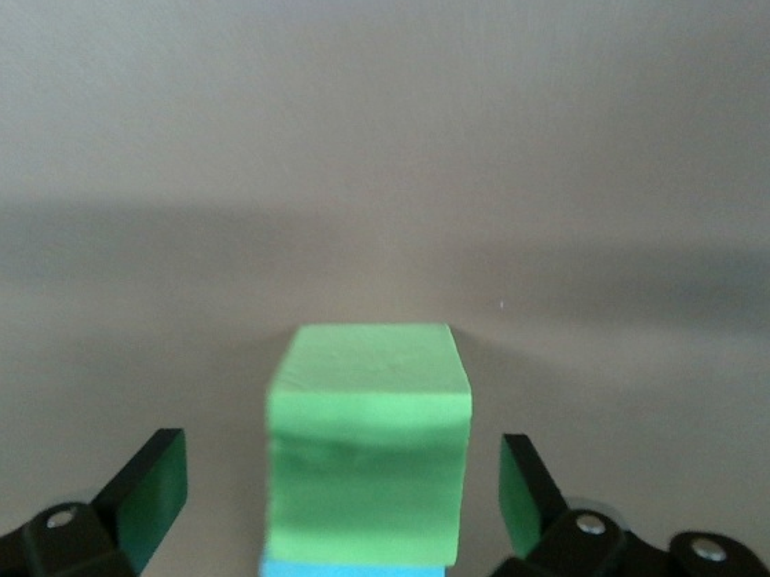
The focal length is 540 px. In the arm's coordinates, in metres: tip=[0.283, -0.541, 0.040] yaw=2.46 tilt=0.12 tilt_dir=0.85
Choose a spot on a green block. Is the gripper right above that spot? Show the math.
Green block: pixel (368, 411)
Where the gripper would land: (344, 459)
Offset right in the picture: about 0.008 m
Offset up in the picture: about 0.023 m
Picture right, in the arm's axes = (cos(yaw), sin(yaw)) = (cos(2.46), sin(2.46)) = (-0.777, 0.630)
Picture up, in the arm's axes = (-sin(yaw), cos(yaw)) = (-0.630, -0.777)
Move = offset right * picture right + offset up * picture up = 0.008 * (-0.777, 0.630) + 0.023 * (-0.630, -0.777) = (-0.021, -0.013) m
Target = tip + move = (0.283, -0.541) + (-0.021, -0.013) = (0.262, -0.554) m
Length of the move = sqrt((-0.021)^2 + (-0.013)^2) = 0.025 m
Lined up (within 0.02 m)? 0.025 >= 0.02, so no
